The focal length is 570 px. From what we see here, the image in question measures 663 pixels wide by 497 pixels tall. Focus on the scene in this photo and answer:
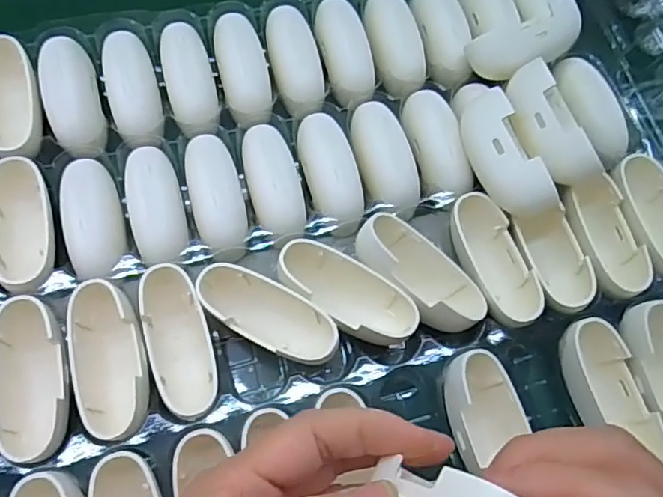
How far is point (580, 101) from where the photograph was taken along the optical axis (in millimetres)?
320

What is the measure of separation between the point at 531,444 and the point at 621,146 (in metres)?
0.21

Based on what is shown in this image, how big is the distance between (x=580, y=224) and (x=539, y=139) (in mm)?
48

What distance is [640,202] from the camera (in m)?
0.31

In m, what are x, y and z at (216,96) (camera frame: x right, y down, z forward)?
(-0.066, -0.087, 0.323)

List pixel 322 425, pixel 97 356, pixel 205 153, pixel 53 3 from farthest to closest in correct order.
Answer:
1. pixel 53 3
2. pixel 205 153
3. pixel 97 356
4. pixel 322 425

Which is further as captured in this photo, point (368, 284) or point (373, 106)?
point (373, 106)

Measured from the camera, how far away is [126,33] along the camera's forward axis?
1.039ft

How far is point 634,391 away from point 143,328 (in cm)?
22.9

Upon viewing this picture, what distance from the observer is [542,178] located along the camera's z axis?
0.878ft

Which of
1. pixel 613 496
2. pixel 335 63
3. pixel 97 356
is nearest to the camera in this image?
pixel 613 496

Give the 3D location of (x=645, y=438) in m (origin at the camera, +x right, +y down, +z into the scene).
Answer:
(0.142, 0.086, 0.256)

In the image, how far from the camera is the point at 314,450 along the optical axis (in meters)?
0.19

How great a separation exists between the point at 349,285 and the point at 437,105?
4.44 inches

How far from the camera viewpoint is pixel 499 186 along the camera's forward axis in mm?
278

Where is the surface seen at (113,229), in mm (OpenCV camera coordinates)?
(-110, -10, 285)

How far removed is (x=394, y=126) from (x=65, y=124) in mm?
175

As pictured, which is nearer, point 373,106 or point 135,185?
point 135,185

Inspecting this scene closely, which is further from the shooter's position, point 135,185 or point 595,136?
point 595,136

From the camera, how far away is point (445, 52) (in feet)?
1.09

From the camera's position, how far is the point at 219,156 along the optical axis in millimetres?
289

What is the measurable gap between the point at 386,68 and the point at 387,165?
0.07 m

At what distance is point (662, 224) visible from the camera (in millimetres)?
303
